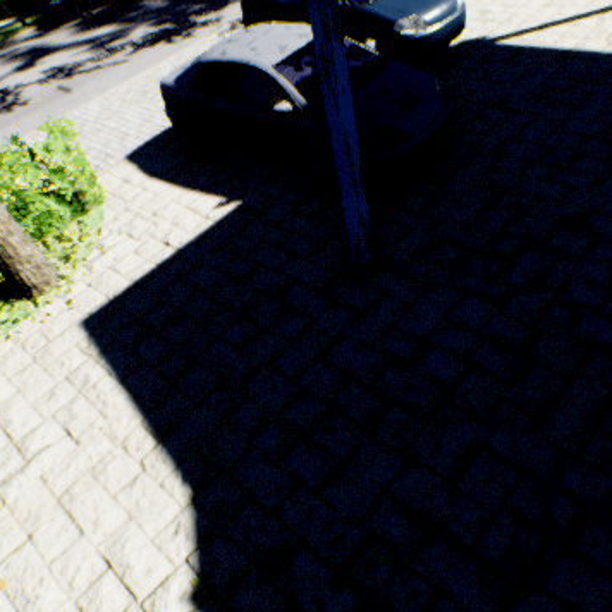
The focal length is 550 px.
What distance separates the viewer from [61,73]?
15.1m

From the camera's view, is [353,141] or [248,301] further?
[248,301]

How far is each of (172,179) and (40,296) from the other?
3.02 metres

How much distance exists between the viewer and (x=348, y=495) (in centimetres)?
460

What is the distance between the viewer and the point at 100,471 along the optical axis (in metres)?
5.25

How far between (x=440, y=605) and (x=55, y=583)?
3.16 metres

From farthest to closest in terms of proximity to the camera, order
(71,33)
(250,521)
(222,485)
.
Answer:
(71,33)
(222,485)
(250,521)

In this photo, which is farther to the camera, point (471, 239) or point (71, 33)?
point (71, 33)

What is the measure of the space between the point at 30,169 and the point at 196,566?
6640 mm

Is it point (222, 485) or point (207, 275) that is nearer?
point (222, 485)

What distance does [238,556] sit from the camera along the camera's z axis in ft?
14.4

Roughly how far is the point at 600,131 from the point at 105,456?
24.7 feet

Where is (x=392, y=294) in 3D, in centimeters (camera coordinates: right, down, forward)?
(96, -12, 626)

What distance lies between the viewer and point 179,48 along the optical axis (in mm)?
14333

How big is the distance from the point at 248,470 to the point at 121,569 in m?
1.34

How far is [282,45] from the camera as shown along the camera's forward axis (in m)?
8.04

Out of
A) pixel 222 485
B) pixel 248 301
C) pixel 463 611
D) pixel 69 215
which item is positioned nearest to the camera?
pixel 463 611

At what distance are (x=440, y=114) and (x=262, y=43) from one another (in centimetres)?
284

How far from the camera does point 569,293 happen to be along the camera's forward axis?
5769 millimetres

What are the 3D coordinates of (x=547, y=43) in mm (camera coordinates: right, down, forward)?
(4221, -4598, 10090)

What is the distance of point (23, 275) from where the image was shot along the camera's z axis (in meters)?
7.38

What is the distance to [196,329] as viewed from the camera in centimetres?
648

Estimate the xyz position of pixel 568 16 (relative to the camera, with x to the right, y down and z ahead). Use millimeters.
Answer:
(4869, -5397, 10755)
